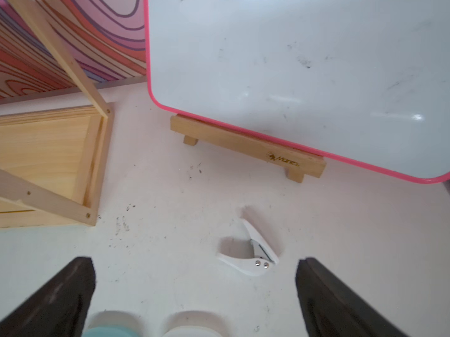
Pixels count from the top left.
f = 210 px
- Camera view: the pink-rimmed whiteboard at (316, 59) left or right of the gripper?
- Right.
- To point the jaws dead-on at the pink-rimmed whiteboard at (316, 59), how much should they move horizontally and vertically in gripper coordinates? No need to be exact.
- The gripper should go 0.11 meters right and 0.07 meters up.
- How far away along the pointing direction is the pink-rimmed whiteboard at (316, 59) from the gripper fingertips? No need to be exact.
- About 0.16 meters, forward only.
